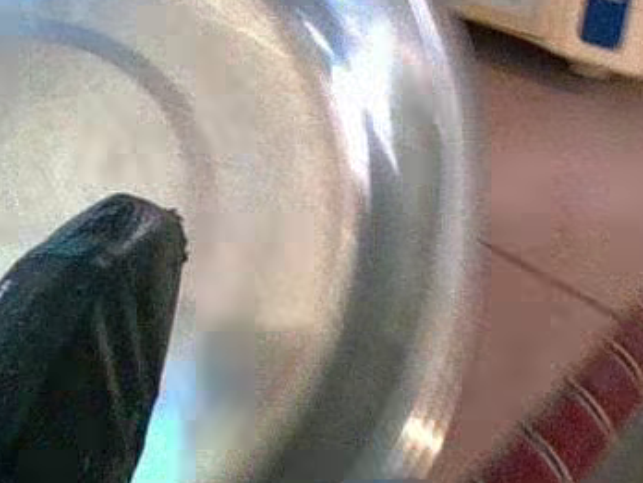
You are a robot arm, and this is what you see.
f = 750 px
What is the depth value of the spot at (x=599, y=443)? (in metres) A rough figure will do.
0.17

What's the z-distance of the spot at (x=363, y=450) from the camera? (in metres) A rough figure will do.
0.12

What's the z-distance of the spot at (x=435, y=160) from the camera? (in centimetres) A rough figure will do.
13

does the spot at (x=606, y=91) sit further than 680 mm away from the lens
no

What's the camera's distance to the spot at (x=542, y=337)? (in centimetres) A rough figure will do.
19

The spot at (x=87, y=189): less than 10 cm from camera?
no

